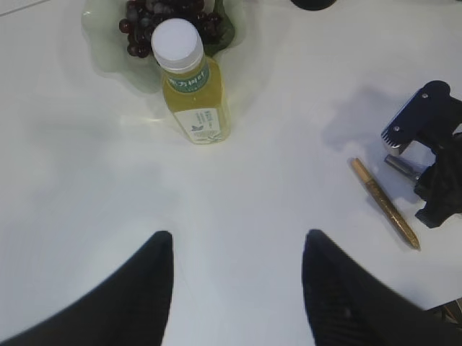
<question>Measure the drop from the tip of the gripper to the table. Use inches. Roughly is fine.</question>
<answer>13 inches.</answer>
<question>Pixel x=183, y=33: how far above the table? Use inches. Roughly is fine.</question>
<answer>8 inches.</answer>
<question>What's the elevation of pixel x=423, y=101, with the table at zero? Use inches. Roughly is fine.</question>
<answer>5 inches.</answer>
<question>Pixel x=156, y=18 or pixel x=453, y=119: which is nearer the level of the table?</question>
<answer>Pixel x=156, y=18.</answer>
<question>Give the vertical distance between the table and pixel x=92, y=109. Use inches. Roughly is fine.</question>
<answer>0 inches.</answer>
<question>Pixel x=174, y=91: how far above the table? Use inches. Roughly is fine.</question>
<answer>6 inches.</answer>
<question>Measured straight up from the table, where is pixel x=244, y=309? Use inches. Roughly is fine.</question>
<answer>0 inches.</answer>
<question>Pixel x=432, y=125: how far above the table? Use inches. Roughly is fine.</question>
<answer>5 inches.</answer>
